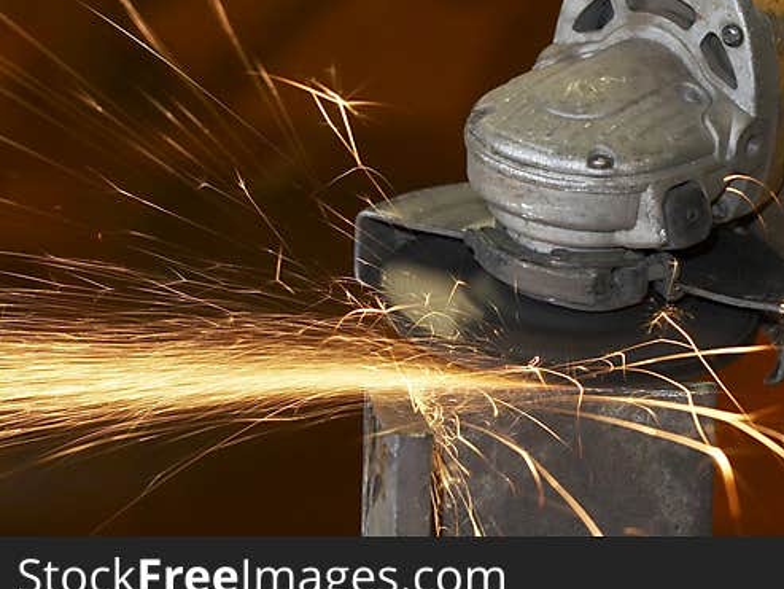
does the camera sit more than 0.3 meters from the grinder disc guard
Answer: Yes.
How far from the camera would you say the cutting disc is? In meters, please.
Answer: 0.737 meters.
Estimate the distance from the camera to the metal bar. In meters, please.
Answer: 0.734 meters.
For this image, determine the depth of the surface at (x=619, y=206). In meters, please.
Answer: 0.726 meters.
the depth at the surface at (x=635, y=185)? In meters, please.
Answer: 0.726 meters.
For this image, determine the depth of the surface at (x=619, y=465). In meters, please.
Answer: 0.738 meters.
